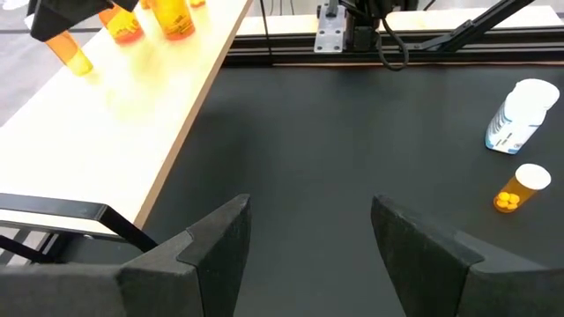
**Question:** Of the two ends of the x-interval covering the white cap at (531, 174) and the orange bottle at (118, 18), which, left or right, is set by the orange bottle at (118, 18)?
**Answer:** left

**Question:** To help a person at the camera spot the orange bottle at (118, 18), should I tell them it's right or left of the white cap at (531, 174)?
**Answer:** left

